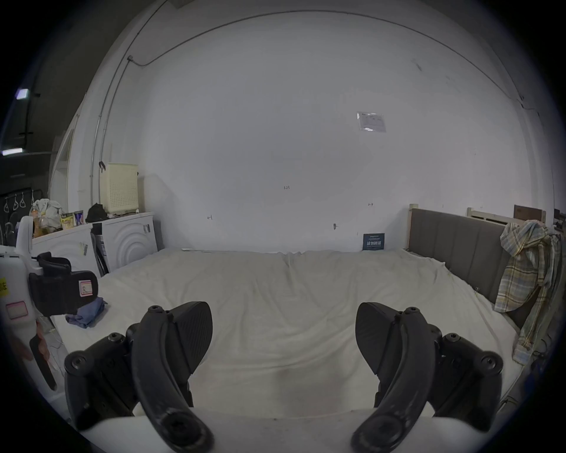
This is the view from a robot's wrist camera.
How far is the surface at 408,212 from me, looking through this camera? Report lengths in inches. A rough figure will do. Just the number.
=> 41
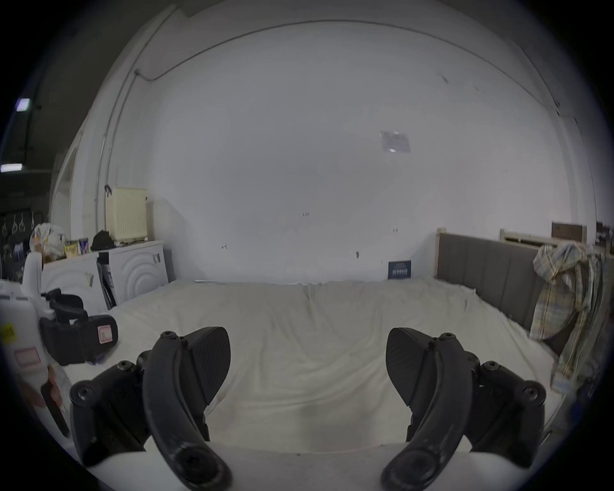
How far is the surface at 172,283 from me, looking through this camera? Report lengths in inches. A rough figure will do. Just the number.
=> 44
